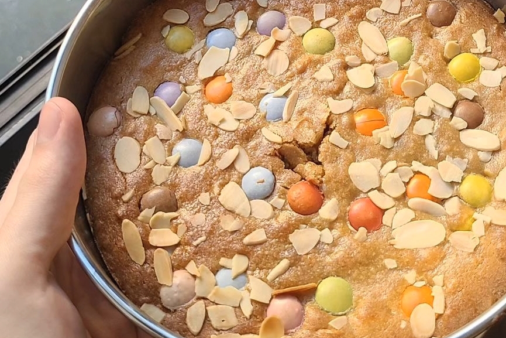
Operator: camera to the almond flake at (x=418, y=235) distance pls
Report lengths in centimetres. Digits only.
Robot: 39.0
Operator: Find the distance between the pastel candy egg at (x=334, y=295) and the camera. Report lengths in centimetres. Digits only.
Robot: 38.3
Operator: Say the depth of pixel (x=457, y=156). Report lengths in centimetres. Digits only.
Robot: 40.5
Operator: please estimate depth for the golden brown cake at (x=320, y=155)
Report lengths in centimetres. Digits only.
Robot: 40.3
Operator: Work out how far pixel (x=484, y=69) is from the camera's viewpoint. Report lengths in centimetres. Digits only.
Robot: 41.9
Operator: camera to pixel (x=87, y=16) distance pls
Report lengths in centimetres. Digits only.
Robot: 40.5
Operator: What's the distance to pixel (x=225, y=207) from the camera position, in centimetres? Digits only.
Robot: 39.6
